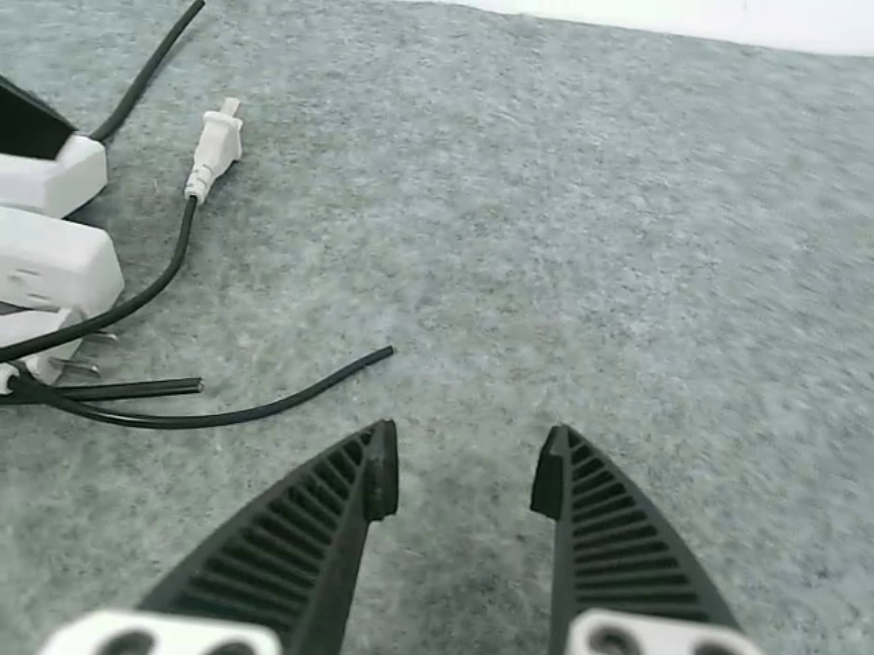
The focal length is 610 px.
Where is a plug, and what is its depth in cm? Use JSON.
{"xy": [217, 138], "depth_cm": 26.1}
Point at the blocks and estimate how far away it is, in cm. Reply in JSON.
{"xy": [56, 258], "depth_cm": 19.7}
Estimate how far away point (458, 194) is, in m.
0.28
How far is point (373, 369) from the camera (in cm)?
21.7
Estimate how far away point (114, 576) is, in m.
0.17
